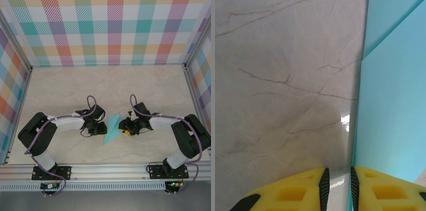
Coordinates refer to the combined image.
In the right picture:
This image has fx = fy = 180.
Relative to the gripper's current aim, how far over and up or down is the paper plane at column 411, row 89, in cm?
4.1 centimeters to the right and 3.9 centimeters up
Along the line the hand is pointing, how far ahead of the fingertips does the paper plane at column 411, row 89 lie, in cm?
2.4 centimeters
